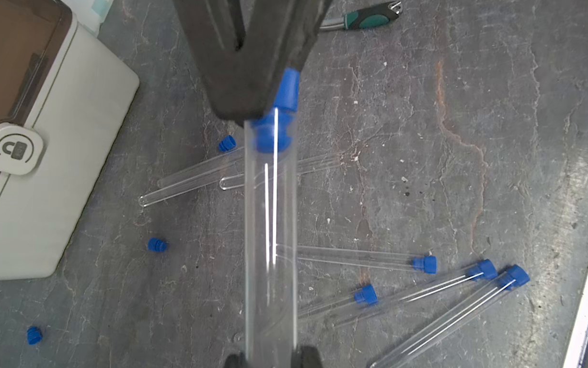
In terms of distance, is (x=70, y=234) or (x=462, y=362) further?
(x=70, y=234)

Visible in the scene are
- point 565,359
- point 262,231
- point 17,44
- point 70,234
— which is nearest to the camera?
point 262,231

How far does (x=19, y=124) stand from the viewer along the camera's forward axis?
0.326 meters

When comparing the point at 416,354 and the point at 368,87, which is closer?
the point at 416,354

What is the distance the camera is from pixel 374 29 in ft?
1.311

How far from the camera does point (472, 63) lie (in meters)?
0.360

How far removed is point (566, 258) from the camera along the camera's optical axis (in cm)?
29.7

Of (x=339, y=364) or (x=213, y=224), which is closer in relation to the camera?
(x=339, y=364)

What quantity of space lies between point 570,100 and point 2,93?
22.18 inches

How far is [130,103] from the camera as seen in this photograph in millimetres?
468

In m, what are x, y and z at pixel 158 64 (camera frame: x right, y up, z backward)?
(-0.210, 0.171, -0.481)

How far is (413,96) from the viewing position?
36.8 cm

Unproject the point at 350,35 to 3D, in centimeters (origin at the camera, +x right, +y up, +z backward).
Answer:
(6.6, 16.9, -40.6)

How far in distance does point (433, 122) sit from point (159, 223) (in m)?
0.348

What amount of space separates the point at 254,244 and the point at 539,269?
12.26 inches

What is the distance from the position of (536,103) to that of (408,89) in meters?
0.116

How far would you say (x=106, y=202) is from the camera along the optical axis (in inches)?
17.50

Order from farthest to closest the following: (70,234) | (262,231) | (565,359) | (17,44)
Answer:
(70,234) > (17,44) > (565,359) > (262,231)

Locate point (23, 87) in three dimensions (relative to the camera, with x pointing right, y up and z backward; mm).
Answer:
(-295, 98, -328)

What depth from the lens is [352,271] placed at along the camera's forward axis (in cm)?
33.7

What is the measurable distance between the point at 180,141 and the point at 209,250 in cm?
15.1

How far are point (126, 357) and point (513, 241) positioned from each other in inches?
17.39

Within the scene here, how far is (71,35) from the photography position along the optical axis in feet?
1.169
